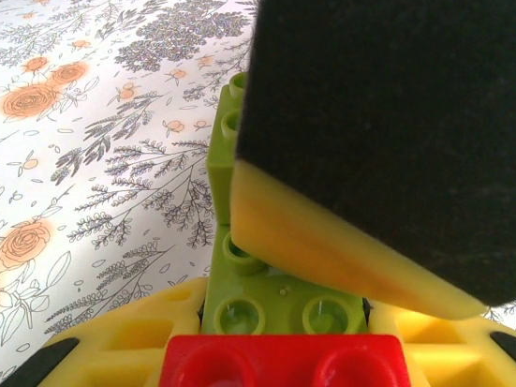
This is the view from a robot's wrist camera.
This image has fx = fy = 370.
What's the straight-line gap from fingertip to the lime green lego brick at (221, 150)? 43 millimetres
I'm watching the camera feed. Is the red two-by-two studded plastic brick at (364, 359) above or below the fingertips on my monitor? below
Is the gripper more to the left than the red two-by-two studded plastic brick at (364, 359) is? yes
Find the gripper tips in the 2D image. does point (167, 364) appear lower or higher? lower
